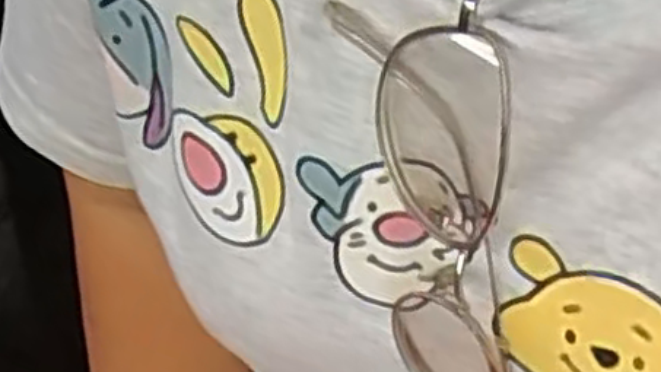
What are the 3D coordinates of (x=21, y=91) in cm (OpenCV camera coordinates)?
(-13.2, -4.0, 43.0)

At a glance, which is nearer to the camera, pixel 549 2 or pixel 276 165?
pixel 549 2

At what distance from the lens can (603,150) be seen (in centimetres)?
22.9

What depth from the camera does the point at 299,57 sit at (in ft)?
0.846

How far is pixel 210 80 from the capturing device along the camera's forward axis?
0.282 meters

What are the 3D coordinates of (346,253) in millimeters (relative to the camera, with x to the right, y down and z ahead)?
(4, 19, 280)

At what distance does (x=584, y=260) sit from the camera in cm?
24.6

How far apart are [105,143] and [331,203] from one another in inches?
6.42

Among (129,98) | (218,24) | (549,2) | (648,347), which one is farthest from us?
(129,98)

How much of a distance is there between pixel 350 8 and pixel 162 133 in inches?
3.77

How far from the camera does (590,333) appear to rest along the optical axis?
25.3cm

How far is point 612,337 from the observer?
0.814 ft

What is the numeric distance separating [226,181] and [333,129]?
46mm

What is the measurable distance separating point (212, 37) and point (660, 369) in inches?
5.66

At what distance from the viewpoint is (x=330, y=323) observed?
0.964ft

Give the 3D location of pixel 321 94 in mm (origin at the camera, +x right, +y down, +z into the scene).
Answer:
(-2, -24, 260)

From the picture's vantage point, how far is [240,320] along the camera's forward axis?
0.314 meters

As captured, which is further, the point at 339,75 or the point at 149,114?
the point at 149,114

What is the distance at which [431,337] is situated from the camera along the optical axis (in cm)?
28.0

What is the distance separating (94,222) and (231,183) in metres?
0.198

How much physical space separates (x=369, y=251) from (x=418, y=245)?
13mm

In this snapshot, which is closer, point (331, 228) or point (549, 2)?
point (549, 2)

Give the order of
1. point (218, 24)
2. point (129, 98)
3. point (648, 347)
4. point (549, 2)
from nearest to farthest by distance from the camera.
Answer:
point (549, 2) < point (648, 347) < point (218, 24) < point (129, 98)
